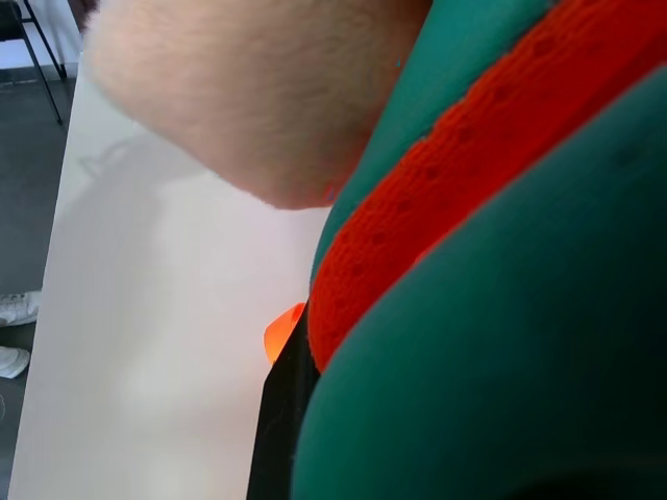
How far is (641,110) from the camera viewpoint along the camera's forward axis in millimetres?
54

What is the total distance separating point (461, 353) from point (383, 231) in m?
0.021

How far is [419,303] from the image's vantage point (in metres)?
0.061

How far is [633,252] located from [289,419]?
0.057 meters

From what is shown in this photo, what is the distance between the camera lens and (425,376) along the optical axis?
6.0 cm

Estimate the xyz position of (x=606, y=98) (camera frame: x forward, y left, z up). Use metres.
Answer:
(0.055, -0.038, 0.020)

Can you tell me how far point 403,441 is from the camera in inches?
2.39

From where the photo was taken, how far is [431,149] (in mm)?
59

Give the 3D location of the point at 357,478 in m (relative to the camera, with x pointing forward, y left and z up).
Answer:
(0.060, -0.004, -0.034)

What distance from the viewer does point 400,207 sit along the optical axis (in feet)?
0.199

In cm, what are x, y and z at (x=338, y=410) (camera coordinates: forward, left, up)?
(6.4, -0.2, -2.5)

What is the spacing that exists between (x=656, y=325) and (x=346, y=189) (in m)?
0.047

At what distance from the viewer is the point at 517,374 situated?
0.059 m

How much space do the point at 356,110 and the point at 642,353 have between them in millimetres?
57

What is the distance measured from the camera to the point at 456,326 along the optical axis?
6.0cm

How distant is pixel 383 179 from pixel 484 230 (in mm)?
17

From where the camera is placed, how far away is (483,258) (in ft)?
0.197
